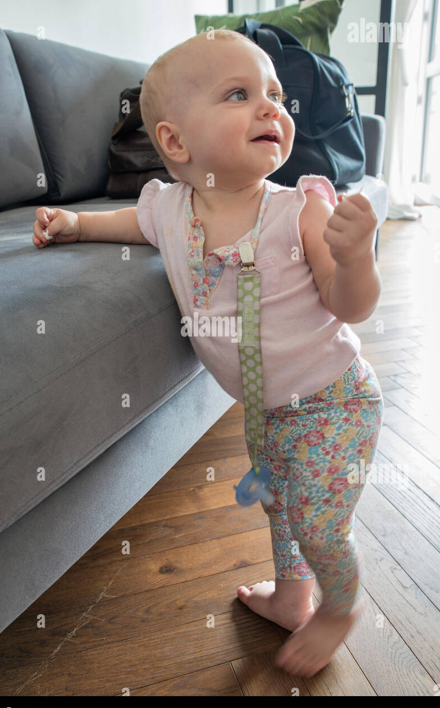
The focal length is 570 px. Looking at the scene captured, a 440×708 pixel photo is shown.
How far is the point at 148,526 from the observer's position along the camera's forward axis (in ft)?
3.42

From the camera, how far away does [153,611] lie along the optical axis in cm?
86

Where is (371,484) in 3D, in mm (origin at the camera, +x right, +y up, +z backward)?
(298, -255, -1118)

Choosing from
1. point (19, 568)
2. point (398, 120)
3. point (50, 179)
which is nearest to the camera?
point (19, 568)

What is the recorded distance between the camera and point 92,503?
76cm

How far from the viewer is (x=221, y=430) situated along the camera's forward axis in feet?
4.45

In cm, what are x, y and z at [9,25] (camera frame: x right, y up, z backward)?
(-64, 100, -173)

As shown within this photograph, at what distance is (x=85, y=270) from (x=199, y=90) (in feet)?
0.96

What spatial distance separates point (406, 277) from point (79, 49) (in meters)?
1.57

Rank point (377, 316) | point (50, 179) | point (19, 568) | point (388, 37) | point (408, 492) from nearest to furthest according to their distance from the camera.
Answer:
point (19, 568) → point (408, 492) → point (50, 179) → point (377, 316) → point (388, 37)

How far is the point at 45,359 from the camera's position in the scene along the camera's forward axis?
0.64m

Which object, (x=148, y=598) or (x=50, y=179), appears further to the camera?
(x=50, y=179)

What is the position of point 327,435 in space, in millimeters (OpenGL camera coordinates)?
(135, -102, -714)

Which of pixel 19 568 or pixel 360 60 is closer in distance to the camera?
pixel 19 568

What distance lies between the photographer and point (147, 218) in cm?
91

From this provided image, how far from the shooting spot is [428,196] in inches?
174

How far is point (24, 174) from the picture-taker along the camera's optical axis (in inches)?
55.7

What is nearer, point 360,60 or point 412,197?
point 360,60

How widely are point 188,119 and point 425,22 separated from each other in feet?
13.8

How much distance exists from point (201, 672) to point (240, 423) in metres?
0.68

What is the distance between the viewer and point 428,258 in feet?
9.21

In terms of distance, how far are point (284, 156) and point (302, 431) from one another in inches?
13.7

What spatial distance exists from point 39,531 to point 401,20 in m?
4.10
